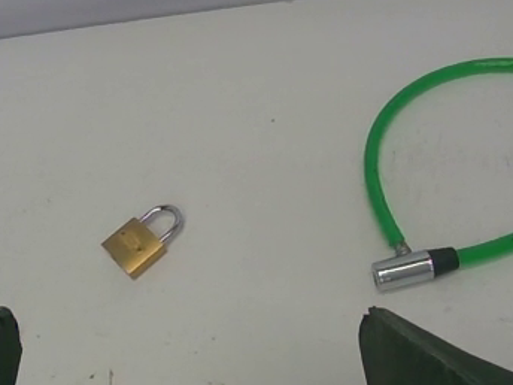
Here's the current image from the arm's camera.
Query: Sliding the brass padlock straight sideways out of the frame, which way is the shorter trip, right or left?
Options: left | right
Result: left
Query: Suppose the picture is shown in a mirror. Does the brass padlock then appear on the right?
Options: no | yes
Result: yes
